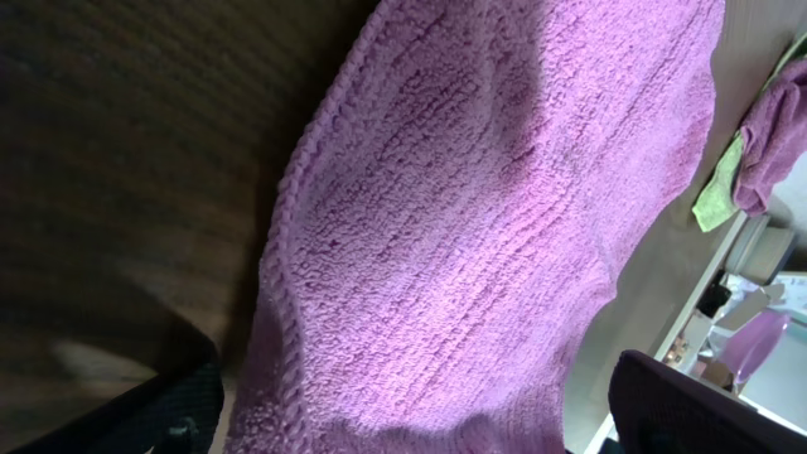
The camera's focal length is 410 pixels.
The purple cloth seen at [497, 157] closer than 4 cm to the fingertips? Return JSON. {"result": false}
